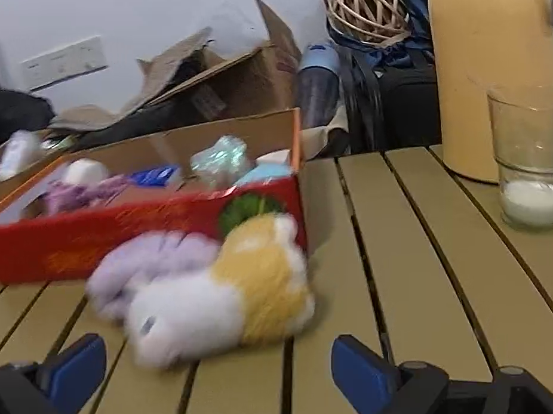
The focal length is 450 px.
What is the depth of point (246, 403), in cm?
23.5
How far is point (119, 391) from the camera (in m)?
0.266
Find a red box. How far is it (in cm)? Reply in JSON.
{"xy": [134, 229], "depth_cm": 36.2}
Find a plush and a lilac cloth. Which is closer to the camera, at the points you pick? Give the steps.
Plush: at (220, 305), depth ≈ 25.0 cm
Lilac cloth: at (154, 266), depth ≈ 31.1 cm
Depths: 25.0 < 31.1
Answer: plush
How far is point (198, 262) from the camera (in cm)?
30.9
